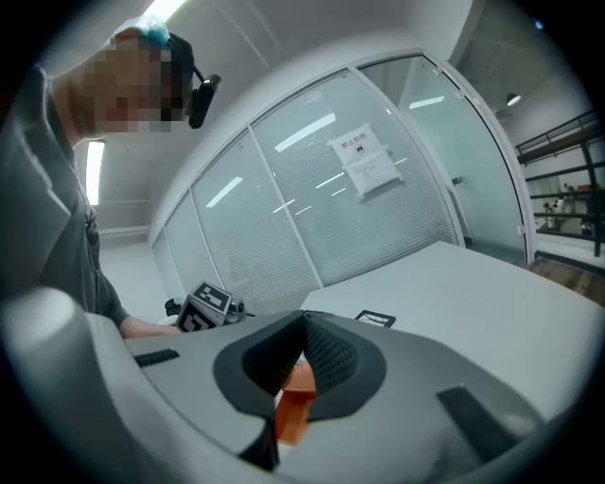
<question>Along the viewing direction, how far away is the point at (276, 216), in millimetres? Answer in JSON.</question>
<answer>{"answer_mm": 1154}</answer>
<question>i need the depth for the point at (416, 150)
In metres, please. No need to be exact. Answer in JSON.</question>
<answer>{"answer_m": 0.75}</answer>
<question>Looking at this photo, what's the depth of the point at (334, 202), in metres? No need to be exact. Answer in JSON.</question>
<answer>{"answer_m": 1.00}</answer>
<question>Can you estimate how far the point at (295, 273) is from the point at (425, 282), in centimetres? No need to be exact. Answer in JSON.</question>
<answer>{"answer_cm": 90}</answer>
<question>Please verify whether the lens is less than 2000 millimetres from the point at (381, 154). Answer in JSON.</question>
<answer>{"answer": true}</answer>
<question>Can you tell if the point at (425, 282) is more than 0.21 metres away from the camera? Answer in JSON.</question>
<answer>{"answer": true}</answer>
